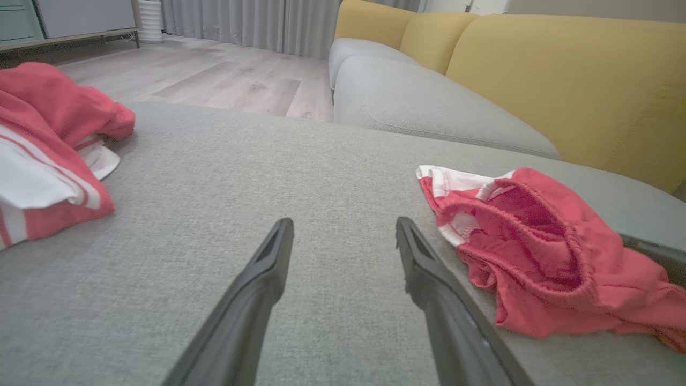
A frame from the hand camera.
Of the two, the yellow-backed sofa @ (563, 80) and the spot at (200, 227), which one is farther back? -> the yellow-backed sofa @ (563, 80)
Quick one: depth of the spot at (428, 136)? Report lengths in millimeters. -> 606 millimeters
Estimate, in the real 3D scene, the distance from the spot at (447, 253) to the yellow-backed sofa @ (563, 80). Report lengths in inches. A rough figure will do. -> 35 inches
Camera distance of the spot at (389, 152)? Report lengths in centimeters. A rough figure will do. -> 33 centimeters
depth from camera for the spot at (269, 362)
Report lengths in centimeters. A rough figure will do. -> 13 centimeters
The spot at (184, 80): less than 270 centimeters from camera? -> yep
